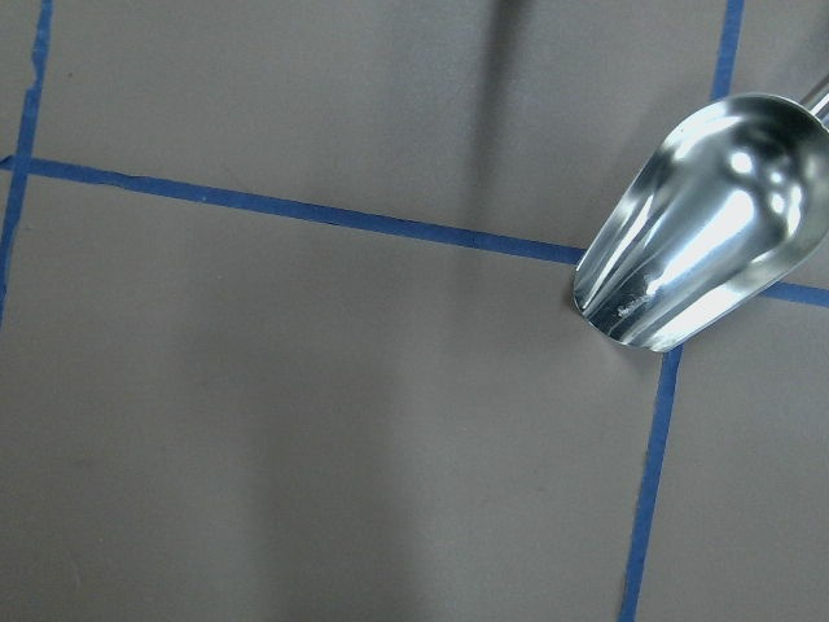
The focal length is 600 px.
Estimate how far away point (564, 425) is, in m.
0.352
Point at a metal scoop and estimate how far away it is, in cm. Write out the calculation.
Location: (723, 210)
Edge pixels: (666, 138), (766, 285)
Apparent size = √((766 - 666)² + (285 - 138)²) = 178 px
Actual size ≈ 9.4 cm
Distance from the camera = focal length · actual size / apparent size = 600 · 9.4 / 178 = 31.7 cm
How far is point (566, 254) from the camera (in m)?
0.351
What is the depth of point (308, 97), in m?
0.355
